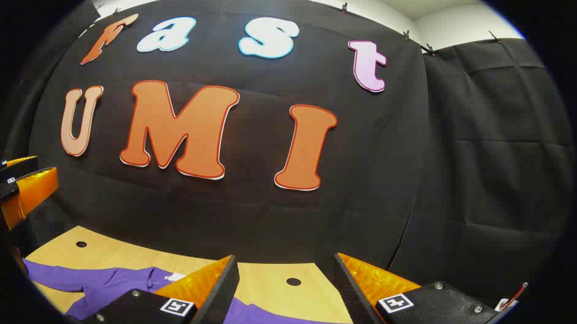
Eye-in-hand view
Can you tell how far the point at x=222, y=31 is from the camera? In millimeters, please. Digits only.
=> 482
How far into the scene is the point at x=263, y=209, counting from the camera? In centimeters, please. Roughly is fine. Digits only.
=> 62
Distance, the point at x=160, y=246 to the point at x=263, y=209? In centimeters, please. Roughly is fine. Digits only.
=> 45
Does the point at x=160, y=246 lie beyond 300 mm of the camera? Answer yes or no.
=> yes
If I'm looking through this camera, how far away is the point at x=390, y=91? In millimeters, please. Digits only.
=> 642
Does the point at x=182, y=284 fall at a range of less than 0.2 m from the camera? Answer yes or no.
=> yes
